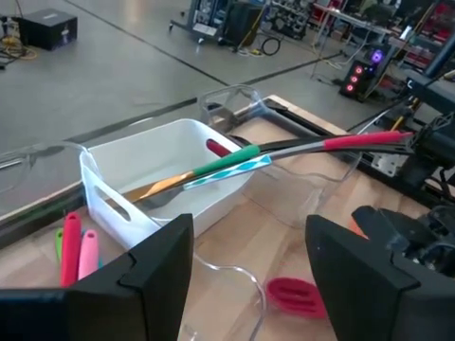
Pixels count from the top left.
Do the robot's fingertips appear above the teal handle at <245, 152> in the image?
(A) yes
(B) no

(B) no

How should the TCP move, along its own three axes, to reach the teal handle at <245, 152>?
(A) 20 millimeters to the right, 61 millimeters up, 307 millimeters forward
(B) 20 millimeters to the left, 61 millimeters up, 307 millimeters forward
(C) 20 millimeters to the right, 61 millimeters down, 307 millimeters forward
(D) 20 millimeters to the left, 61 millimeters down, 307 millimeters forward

(C) 20 millimeters to the right, 61 millimeters down, 307 millimeters forward

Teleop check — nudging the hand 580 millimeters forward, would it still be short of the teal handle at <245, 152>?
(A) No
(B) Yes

(A) No

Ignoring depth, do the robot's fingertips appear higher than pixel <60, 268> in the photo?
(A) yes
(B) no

(A) yes

